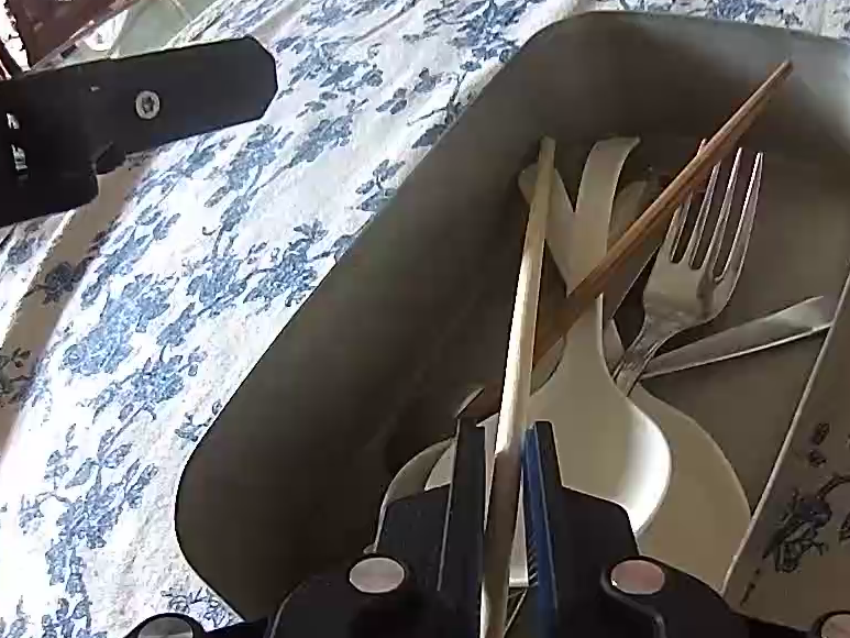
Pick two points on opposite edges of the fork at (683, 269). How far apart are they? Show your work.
Real span ≈ 2.6 cm
Edge pixels: (655, 258), (734, 290)
Span in pixels = sqrt((734 - 655)^2 + (290 - 258)^2) = 85 px
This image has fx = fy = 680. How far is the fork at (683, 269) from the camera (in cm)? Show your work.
Depth = focal length * real span / span in pixels = 680 * 2.6 / 85 = 20.8 cm
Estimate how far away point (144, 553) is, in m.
0.199
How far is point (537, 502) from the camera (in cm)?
9.9
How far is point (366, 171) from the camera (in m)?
0.291
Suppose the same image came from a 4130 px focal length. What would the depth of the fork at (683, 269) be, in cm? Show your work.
Depth = focal length * real span / span in pixels = 4130 * 2.6 / 85 = 126.3 cm
